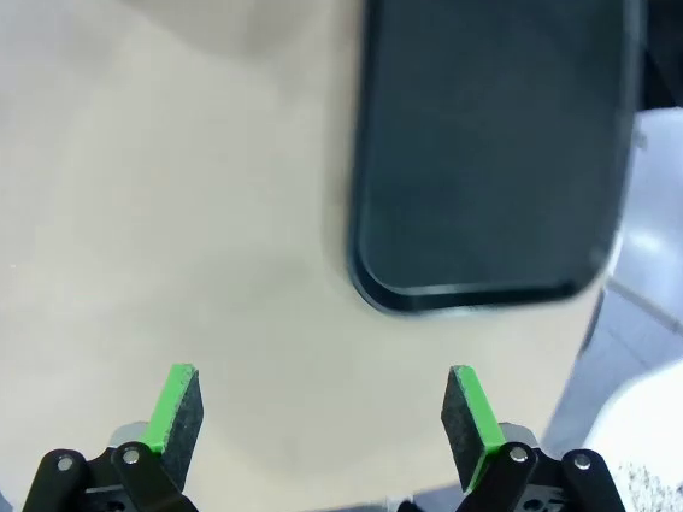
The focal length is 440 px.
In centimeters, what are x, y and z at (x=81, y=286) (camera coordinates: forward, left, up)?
(24.4, 16.5, -1.8)

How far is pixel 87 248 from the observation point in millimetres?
237

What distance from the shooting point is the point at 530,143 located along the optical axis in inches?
11.74

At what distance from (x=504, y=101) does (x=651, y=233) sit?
181.8 centimetres

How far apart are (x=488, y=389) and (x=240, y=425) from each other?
231 mm

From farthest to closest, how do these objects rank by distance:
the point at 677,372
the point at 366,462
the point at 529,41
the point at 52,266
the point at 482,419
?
the point at 677,372 > the point at 366,462 > the point at 529,41 > the point at 52,266 > the point at 482,419

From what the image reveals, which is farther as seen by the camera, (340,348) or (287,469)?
(287,469)

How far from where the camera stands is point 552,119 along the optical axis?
0.971 feet

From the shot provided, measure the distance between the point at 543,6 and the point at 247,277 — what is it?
28.9 cm

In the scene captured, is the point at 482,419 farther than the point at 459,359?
No

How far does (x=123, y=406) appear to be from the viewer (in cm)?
28.4

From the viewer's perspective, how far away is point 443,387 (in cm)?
36.8

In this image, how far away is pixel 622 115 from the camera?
1.030 feet

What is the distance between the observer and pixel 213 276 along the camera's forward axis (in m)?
0.269

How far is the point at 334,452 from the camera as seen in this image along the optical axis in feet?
1.180

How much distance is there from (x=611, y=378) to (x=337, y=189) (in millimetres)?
2293

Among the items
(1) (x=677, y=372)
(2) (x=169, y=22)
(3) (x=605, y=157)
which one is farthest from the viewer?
(1) (x=677, y=372)

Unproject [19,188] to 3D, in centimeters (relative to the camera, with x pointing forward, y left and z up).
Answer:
(21.0, 19.3, 4.3)

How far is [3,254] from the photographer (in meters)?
0.219

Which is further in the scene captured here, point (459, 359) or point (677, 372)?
point (677, 372)

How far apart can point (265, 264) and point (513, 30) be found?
236 millimetres

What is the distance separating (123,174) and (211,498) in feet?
0.956

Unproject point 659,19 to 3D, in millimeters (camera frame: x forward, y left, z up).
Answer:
(315, -329, 247)
